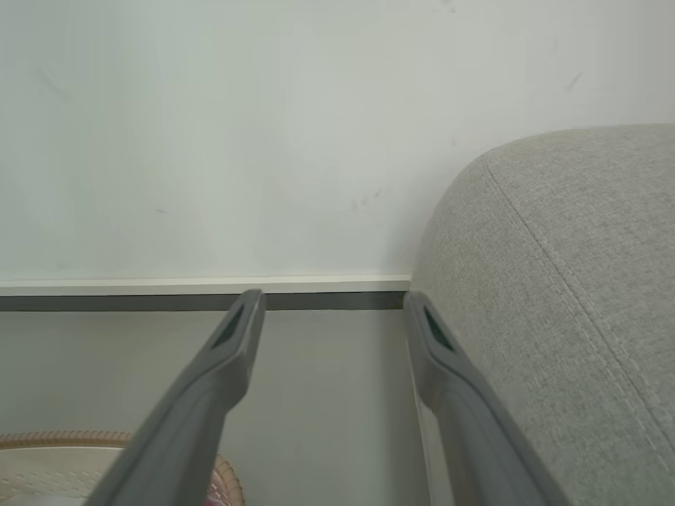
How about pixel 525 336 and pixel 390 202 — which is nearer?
pixel 525 336

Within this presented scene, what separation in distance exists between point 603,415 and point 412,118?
14.37 inches

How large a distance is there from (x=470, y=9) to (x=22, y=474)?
2.015 feet

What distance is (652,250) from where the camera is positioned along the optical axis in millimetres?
154

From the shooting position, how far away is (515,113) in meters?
0.41

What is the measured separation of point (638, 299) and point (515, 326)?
0.05 m

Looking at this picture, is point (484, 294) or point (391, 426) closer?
point (484, 294)

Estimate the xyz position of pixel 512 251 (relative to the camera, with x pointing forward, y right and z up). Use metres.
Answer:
(0.201, 0.100, 0.001)

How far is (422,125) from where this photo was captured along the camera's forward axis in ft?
1.38

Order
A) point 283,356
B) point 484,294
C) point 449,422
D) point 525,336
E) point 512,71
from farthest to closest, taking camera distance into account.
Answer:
point 283,356, point 512,71, point 484,294, point 525,336, point 449,422

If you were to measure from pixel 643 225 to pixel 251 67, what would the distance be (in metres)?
0.38

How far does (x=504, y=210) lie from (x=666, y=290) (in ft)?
0.34

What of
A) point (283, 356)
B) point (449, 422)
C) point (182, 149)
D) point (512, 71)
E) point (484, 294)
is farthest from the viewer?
point (283, 356)

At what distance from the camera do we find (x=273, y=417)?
443 mm

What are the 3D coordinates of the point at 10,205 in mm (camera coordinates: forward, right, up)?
(492, -470, 69)

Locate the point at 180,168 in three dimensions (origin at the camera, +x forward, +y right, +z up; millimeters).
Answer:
(458, -203, 108)

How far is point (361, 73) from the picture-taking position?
39.0 centimetres

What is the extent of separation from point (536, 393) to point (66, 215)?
23.91 inches

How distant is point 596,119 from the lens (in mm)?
409

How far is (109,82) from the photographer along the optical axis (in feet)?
1.30

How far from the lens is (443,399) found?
0.07 meters

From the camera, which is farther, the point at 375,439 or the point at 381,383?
the point at 381,383

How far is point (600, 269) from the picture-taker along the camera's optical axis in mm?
158
